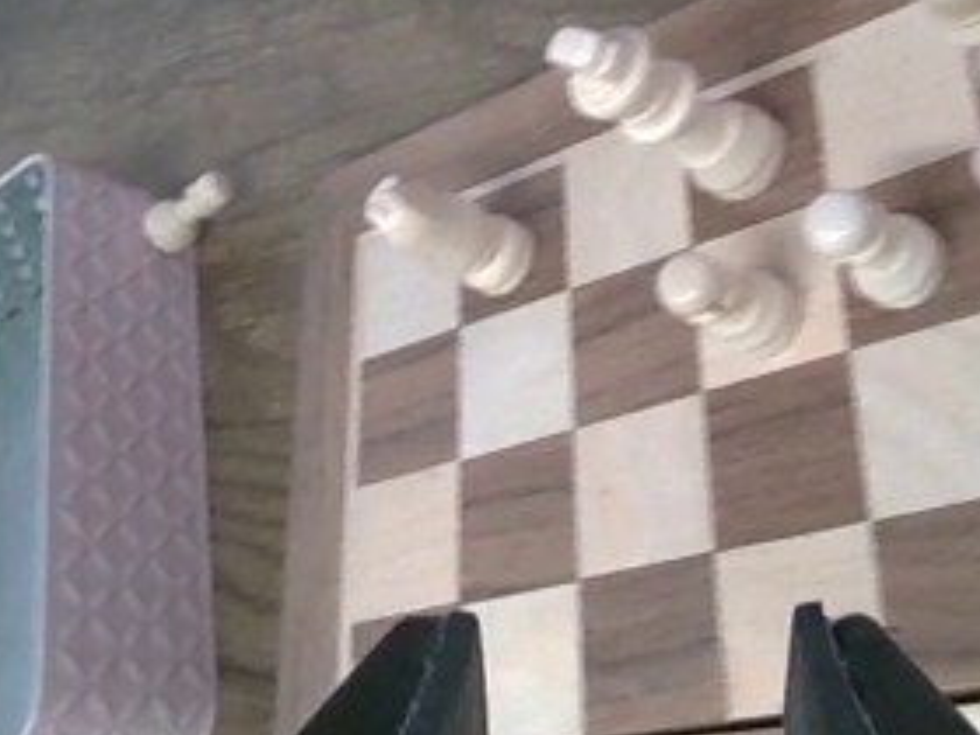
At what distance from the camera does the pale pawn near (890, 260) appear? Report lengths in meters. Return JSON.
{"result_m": 0.225}
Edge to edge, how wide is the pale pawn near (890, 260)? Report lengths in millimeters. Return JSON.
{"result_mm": 14}
